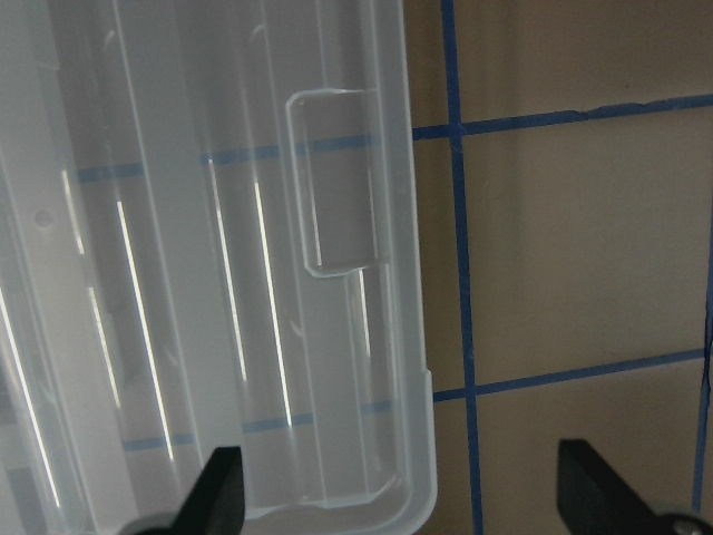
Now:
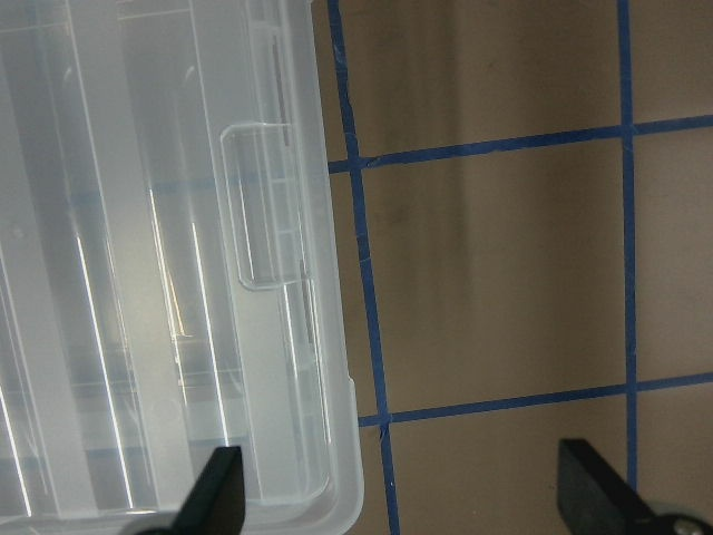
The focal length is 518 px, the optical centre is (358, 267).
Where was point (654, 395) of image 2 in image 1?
[494, 397]
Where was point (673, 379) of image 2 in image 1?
[512, 381]
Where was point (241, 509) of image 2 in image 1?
on the gripper
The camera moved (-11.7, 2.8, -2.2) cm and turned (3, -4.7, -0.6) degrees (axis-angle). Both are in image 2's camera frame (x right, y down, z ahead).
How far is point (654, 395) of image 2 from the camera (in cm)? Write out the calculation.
Match in image 1: (494, 397)
Lens distortion: small
Without the rotation = (494, 397) rotated by (-3, 4.7, 0.6) degrees = (541, 432)
Parallax in x = 541 - 654 = -113 px
Pixels from centre = 541 - 358 = 183 px
Depth = (focal length * move right - pixels from centre * move ahead) / parallax = (518 * (-11.7) - 183 * (-2.2)) / (-113) = (-6060.6 - (-402.6)) / (-113) = -5658 / (-113) = 50.1 cm
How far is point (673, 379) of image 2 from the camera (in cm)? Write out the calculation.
Match in image 1: (512, 381)
Lens distortion: small
Without the rotation = (512, 381) rotated by (-3, 4.7, 0.6) degrees = (561, 415)
Parallax in x = 561 - 673 = -112 px
Pixels from centre = 561 - 358 = 203 px
Depth = (focal length * move right - pixels from centre * move ahead) / parallax = (518 * (-11.7) - 203 * (-2.2)) / (-112) = (-6060.6 - (-446.6)) / (-112) = -5614 / (-112) = 50.1 cm
